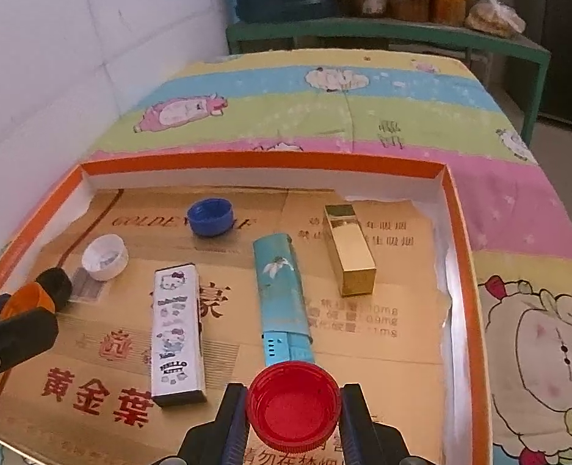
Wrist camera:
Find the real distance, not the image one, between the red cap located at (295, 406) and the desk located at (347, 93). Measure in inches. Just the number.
15.6

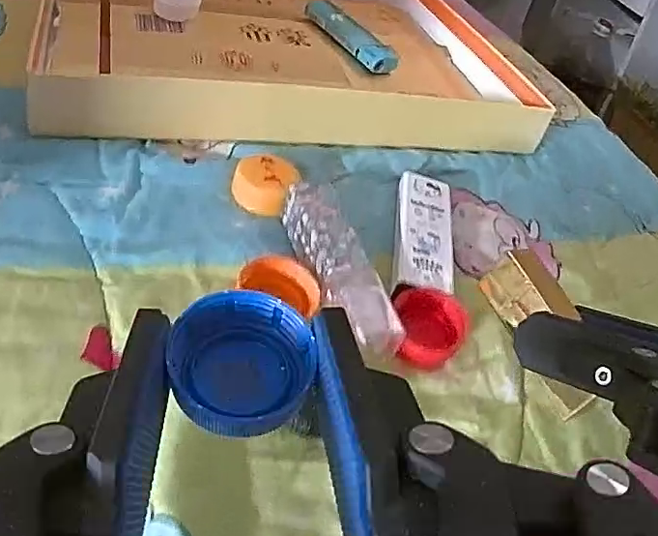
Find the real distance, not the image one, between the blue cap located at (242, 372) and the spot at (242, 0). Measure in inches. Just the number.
14.3

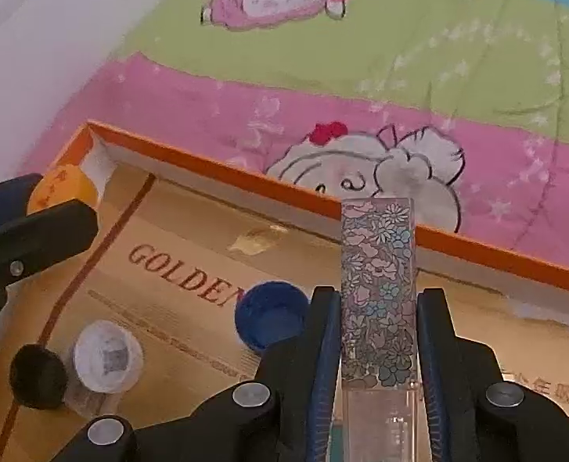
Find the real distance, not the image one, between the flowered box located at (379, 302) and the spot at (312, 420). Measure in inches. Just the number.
1.9

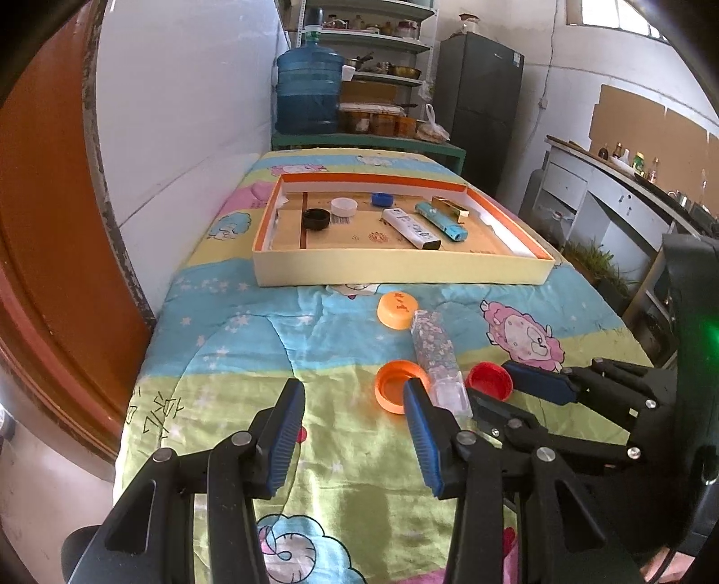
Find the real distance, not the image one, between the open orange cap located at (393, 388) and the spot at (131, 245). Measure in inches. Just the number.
8.3

